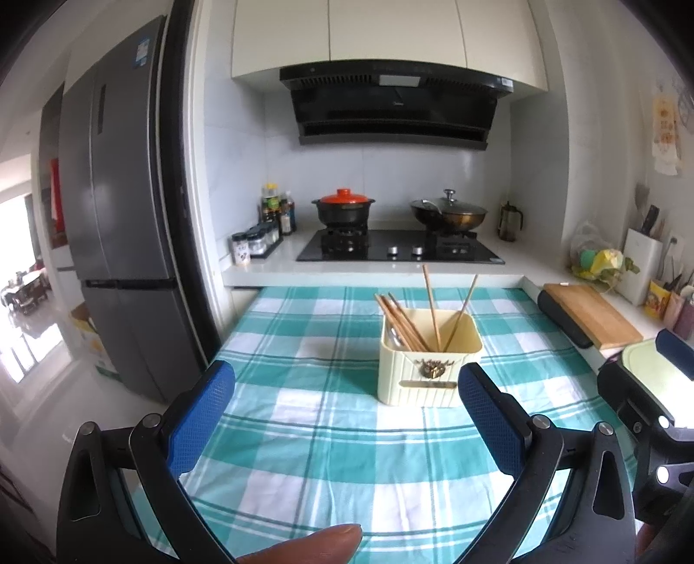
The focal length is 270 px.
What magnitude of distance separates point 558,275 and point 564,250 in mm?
134

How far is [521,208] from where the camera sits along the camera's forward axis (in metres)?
1.052

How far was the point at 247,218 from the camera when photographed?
41.60 inches

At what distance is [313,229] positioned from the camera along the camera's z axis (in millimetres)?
1302

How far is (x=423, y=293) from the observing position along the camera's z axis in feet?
2.553

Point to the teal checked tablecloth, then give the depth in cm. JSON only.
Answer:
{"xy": [312, 438], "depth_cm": 36.9}

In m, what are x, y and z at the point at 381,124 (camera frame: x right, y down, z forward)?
(0.161, -0.718, 1.021)

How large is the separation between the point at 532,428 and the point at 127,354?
1.586 metres

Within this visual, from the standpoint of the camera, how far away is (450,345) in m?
0.456

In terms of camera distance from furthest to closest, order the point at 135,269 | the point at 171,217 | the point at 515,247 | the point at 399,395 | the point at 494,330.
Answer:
the point at 515,247
the point at 135,269
the point at 171,217
the point at 494,330
the point at 399,395

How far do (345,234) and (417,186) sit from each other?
1.616 ft

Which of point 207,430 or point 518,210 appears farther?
point 518,210

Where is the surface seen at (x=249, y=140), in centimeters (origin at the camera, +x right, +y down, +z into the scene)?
(-41.2, -63.3, 98.2)

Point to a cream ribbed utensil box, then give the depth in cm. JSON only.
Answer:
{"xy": [427, 373], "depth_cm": 37.8}

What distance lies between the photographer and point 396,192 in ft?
4.061

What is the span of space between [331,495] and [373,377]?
0.249 metres

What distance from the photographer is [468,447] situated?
33.0cm

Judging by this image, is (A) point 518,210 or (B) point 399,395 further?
(A) point 518,210

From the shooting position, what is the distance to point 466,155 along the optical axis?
111.7cm

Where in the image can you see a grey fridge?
(117, 217)
